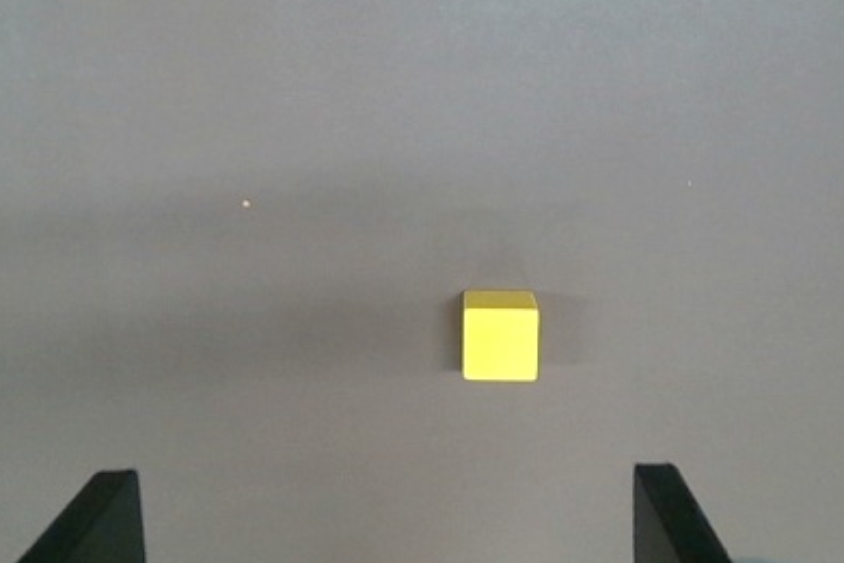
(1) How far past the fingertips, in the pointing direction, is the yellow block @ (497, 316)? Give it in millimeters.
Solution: ~369 millimeters
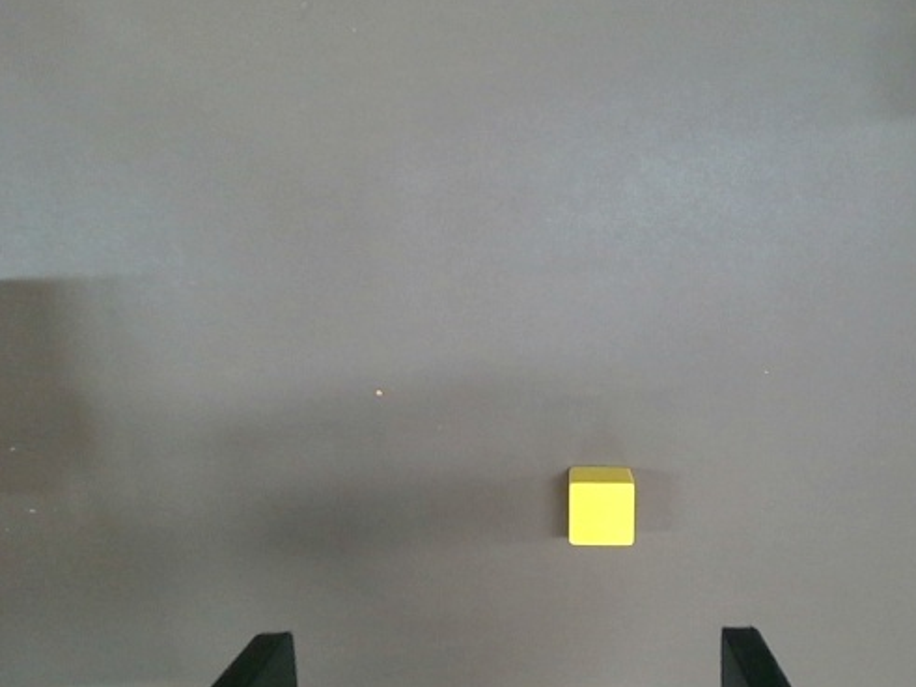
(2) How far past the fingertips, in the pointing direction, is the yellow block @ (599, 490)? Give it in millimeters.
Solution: ~367 millimeters
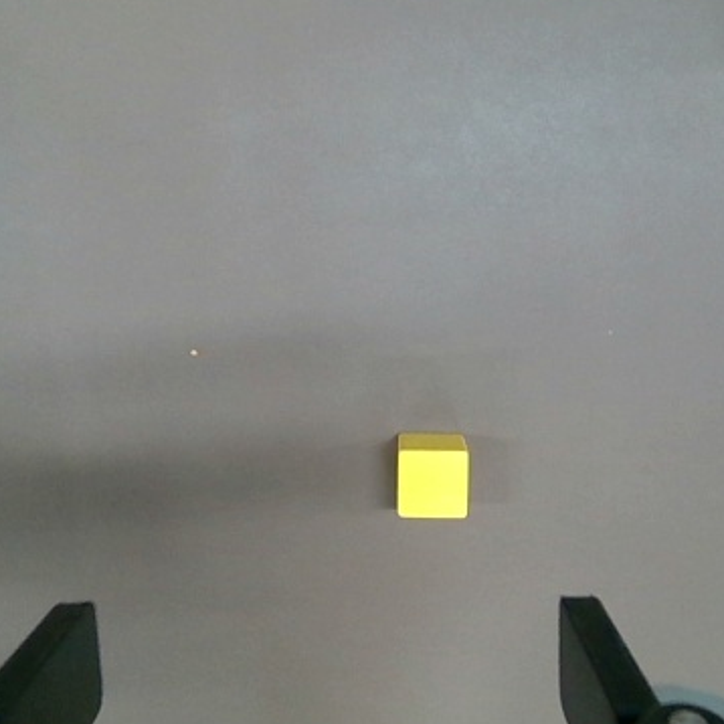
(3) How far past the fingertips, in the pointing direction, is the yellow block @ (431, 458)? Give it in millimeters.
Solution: ~369 millimeters
